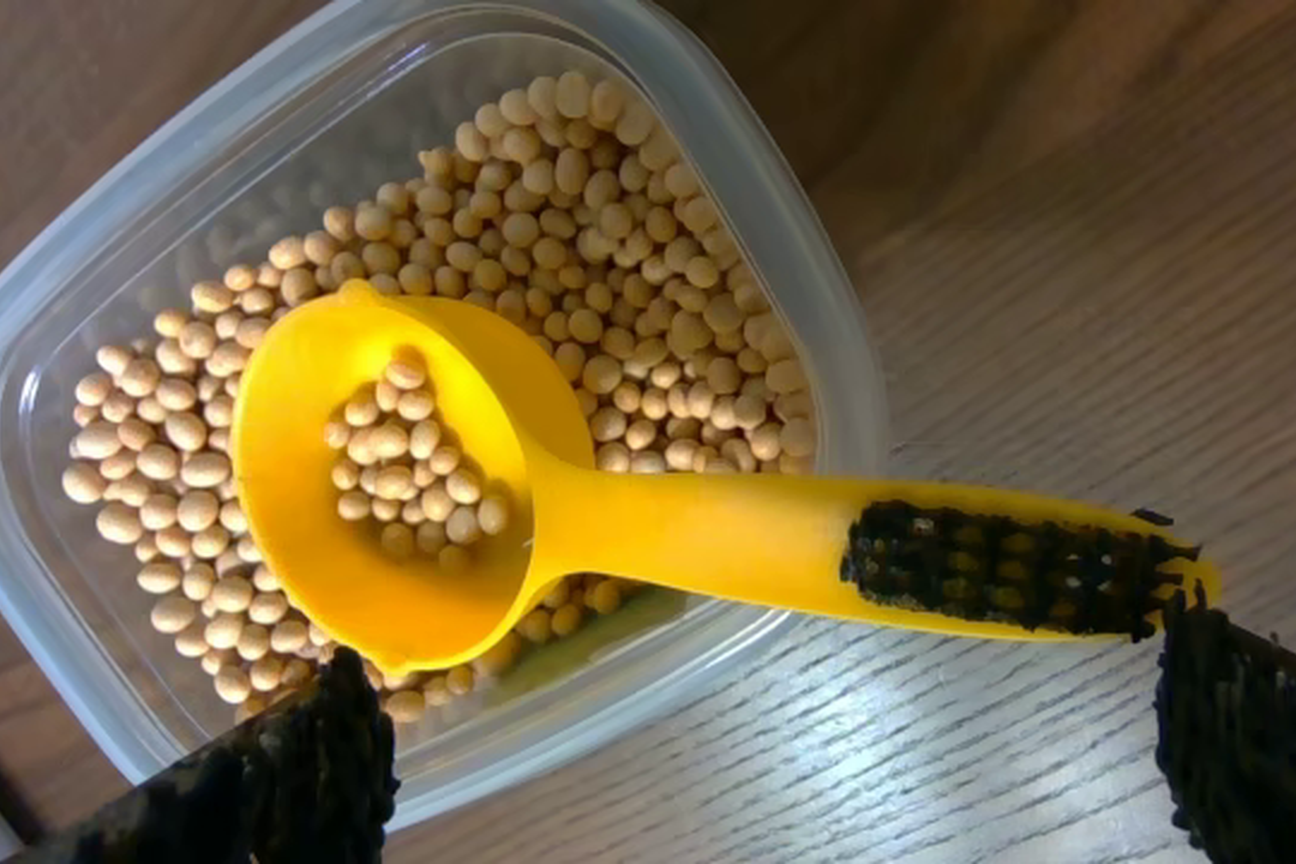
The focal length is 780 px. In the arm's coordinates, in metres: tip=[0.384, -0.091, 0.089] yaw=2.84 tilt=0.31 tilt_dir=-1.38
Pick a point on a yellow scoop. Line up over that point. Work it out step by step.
Yellow scoop: at (721, 536)
Going straight down, the gripper lands at: (772, 616)
Offset right in the picture ≈ -0.008 m
Offset up in the picture ≈ 0.014 m
Picture right, in the arm's axes = (cos(yaw), sin(yaw)) = (cos(2.84), sin(2.84)) = (-0.955, 0.297)
Picture up, in the arm's axes = (-sin(yaw), cos(yaw)) = (-0.297, -0.955)
Move = offset right · picture right + offset up · picture up = -0.008 · (-0.955, 0.297) + 0.014 · (-0.297, -0.955) = (0.003, -0.016) m
Target = tip + move = (0.384, -0.091) + (0.003, -0.016) = (0.387, -0.107) m
Distance to move = √(0.003² + (-0.016)²) = 0.016 m
Lined up before the move (within 0.02 m)? 0.016 < 0.02, so yes
